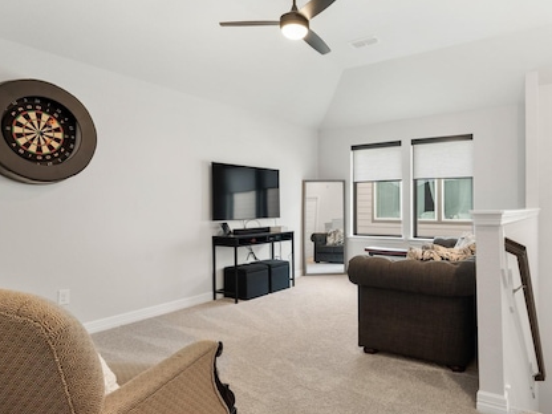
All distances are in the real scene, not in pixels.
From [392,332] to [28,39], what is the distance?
385 centimetres

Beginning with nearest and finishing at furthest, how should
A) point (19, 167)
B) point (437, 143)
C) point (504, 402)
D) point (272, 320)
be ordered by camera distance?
point (504, 402), point (19, 167), point (272, 320), point (437, 143)

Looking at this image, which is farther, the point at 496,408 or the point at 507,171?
the point at 507,171

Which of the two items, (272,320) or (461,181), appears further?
(461,181)

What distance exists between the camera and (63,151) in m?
3.69

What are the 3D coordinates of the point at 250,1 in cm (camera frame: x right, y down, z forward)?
(-23, -200, 387)

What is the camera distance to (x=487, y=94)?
16.6ft

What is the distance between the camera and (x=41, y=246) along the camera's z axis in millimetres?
3674

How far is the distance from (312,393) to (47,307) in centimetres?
193

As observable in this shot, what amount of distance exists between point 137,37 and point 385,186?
4251 mm

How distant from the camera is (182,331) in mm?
3865

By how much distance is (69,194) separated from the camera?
3.84 metres

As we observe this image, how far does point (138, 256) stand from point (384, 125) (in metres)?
4.29

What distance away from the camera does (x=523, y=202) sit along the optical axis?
4996mm

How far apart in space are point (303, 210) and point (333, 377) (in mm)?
4240

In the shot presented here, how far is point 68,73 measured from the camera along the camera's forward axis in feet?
12.7

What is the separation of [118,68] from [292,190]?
3194 millimetres

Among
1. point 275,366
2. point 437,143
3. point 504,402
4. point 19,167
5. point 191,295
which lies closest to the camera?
point 504,402

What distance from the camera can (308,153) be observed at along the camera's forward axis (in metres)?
6.88

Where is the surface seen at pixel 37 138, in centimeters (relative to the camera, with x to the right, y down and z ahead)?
(-195, -56, 352)

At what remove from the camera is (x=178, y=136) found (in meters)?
4.78

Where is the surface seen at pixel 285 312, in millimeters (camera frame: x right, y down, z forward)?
(132, 1190, 4316)

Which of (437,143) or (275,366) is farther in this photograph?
(437,143)
